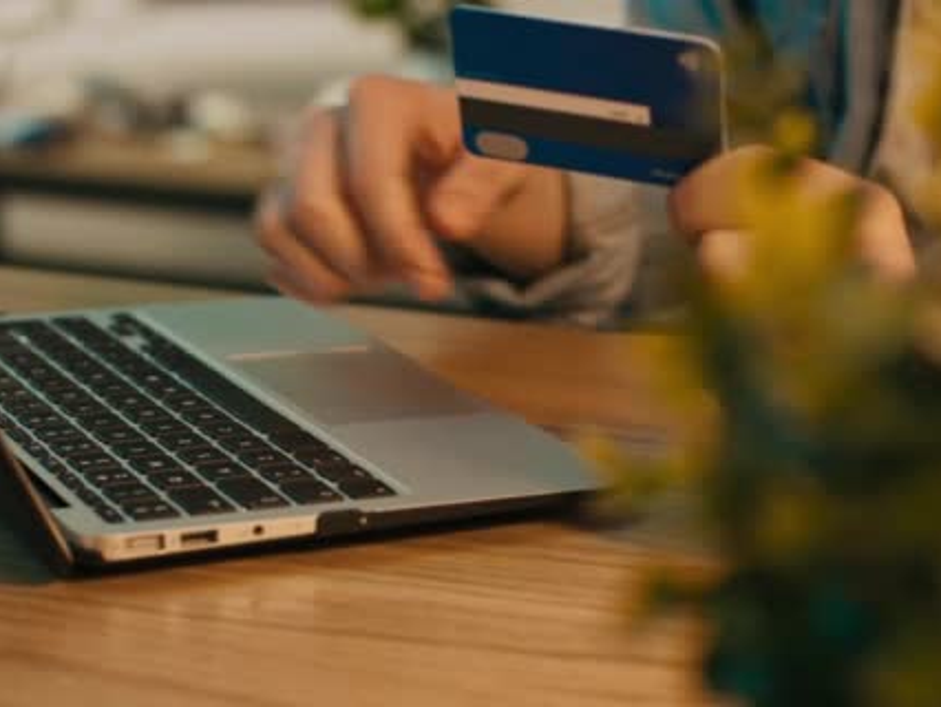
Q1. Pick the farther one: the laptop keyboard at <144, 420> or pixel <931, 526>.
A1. As for the laptop keyboard at <144, 420> and pixel <931, 526>, the farther away is the laptop keyboard at <144, 420>.

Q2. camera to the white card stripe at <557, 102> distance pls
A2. From the viewpoint of this photo, the white card stripe at <557, 102> is 37 in away.

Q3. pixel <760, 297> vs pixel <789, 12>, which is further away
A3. Of pixel <760, 297> and pixel <789, 12>, the one farther from the camera is pixel <789, 12>.

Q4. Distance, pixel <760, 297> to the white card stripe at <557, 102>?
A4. The segment joining pixel <760, 297> and the white card stripe at <557, 102> has a length of 16 in.

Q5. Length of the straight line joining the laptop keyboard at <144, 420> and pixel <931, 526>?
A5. The distance separating the laptop keyboard at <144, 420> and pixel <931, 526> is roughly 17 in.

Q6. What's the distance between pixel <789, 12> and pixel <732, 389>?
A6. Measured in 3D, the distance from pixel <789, 12> to pixel <732, 389> is 31 in.

